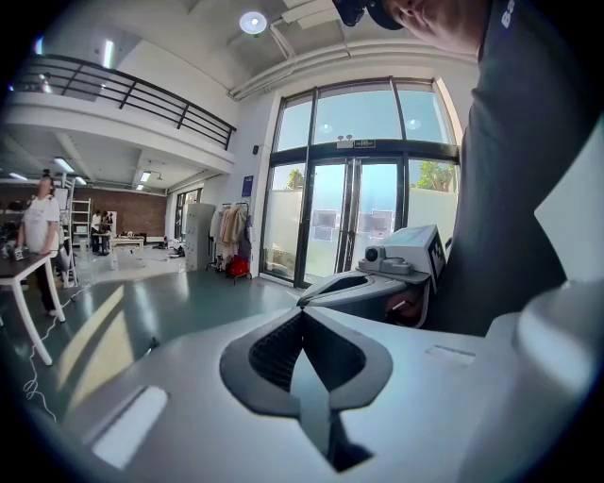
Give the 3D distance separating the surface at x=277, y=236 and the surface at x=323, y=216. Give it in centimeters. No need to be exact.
101
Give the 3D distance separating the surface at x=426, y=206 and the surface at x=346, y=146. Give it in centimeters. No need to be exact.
156
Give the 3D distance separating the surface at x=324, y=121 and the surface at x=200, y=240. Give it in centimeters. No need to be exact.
380
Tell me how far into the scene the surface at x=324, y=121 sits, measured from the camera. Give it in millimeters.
2272
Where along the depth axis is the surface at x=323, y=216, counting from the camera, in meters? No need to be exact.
2.42
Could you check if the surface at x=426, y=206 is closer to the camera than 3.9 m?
Yep.
